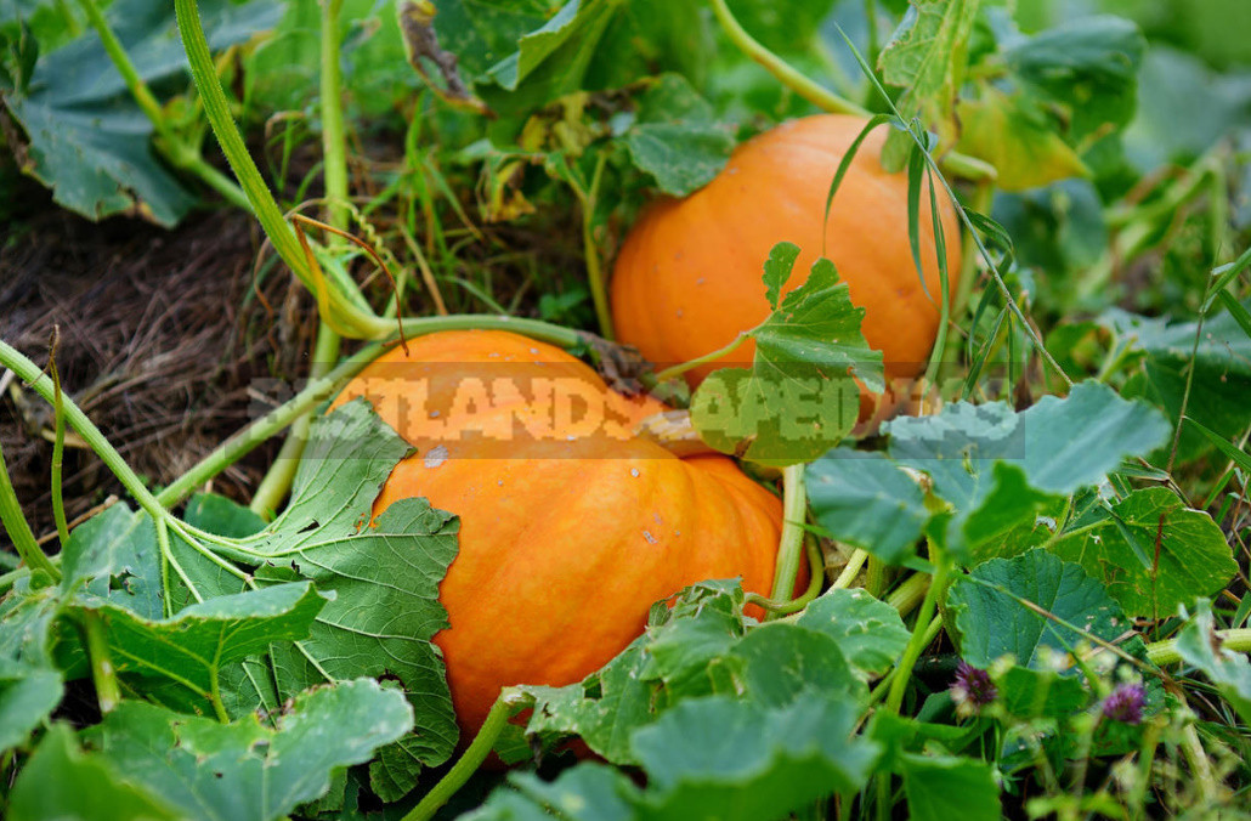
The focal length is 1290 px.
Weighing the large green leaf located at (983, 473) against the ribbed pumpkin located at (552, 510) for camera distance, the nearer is the large green leaf.
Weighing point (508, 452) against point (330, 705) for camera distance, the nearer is point (330, 705).
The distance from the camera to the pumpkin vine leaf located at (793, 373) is 0.838 m.
